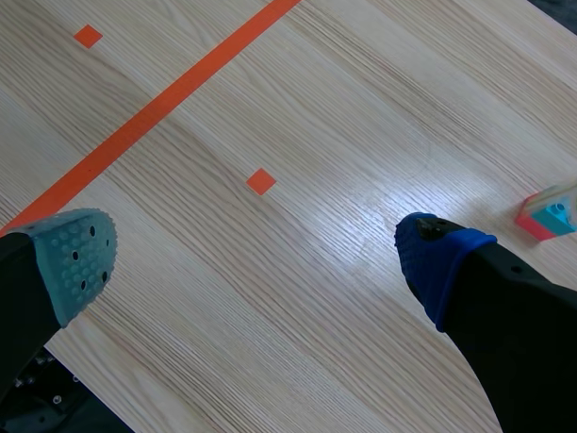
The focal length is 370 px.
The scene depth at the point at column 516, row 388 is 7.2 centimetres.
distance from the point at column 82, row 278 to the point at column 512, row 291 is roughly 10.1 centimetres
The photo places the point at column 449, row 352 at a depth of 31.6 centimetres.
